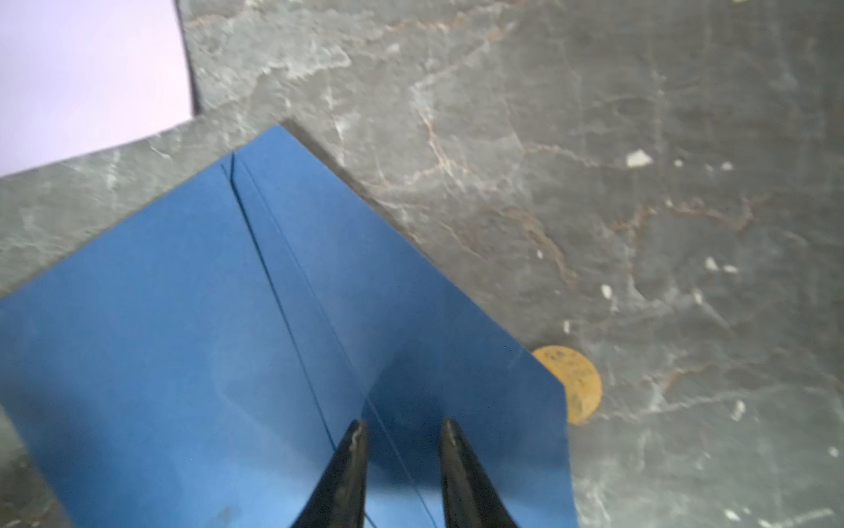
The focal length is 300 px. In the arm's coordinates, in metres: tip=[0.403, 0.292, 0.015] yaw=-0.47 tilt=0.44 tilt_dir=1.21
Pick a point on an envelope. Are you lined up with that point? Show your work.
Envelope: pixel (250, 317)
Where the gripper would land: (408, 433)
Gap right in the image ≈ -0.050 m
Gap up in the image ≈ 0.035 m
Image right, in the arm's axes = (cos(yaw), sin(yaw)) = (cos(-0.47), sin(-0.47)) = (0.892, -0.453)
Image up, in the arm's axes = (-sin(yaw), cos(yaw)) = (0.453, 0.892)
Move = gap right × image right + gap up × image up = -0.050 × (0.892, -0.453) + 0.035 × (0.453, 0.892) = (-0.029, 0.054) m
Target = tip + move = (0.403, 0.292) + (-0.029, 0.054) = (0.374, 0.346) m
Length of the move = √((-0.029)² + 0.054²) = 0.061 m
Lined up (within 0.02 m)? 0.061 ≥ 0.02, so no
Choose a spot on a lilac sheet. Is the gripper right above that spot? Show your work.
Lilac sheet: pixel (95, 79)
Where the gripper would land: (408, 433)
Gap right in the image ≈ -0.100 m
Gap up in the image ≈ 0.105 m
Image right, in the arm's axes = (cos(yaw), sin(yaw)) = (cos(-0.47), sin(-0.47)) = (0.892, -0.453)
Image up, in the arm's axes = (-sin(yaw), cos(yaw)) = (0.453, 0.892)
Move = gap right × image right + gap up × image up = -0.100 × (0.892, -0.453) + 0.105 × (0.453, 0.892) = (-0.042, 0.139) m
Target = tip + move = (0.403, 0.292) + (-0.042, 0.139) = (0.361, 0.431) m
Length of the move = √((-0.042)² + 0.139²) = 0.145 m
Lined up (within 0.02 m)? 0.145 ≥ 0.02, so no
